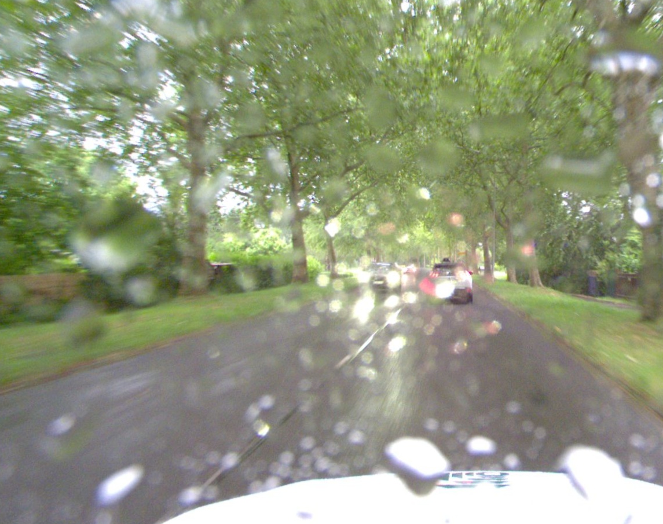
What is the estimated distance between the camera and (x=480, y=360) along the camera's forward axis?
814 centimetres

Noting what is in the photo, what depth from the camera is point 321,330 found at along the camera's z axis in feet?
41.3

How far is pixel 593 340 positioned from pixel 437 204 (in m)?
43.3

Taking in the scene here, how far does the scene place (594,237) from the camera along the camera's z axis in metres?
40.4

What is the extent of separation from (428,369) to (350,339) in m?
3.35

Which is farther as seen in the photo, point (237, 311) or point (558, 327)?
point (237, 311)

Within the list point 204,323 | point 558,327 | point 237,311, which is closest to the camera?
point 558,327

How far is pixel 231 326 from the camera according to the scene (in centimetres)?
1420

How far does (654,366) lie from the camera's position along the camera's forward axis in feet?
20.9

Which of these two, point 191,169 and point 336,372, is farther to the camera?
point 191,169

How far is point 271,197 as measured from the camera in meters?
45.6

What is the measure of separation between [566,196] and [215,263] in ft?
72.3

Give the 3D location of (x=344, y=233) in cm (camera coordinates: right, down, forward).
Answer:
(191, -340, 6914)

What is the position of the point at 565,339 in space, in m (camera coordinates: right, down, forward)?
(4.32, 1.42, 9.77)

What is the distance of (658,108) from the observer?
23.4 ft

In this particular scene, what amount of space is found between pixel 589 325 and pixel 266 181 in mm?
34562

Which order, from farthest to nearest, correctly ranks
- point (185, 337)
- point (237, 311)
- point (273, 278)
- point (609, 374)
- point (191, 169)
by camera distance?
1. point (273, 278)
2. point (191, 169)
3. point (237, 311)
4. point (185, 337)
5. point (609, 374)

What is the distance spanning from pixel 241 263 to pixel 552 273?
28.5 metres

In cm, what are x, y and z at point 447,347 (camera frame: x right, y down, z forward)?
(206, 149, 969)

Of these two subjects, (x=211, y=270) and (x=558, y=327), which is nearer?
(x=558, y=327)

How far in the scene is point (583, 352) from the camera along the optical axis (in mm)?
8174

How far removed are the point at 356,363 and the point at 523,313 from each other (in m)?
8.49

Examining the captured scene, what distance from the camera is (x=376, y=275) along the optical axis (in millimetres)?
29906
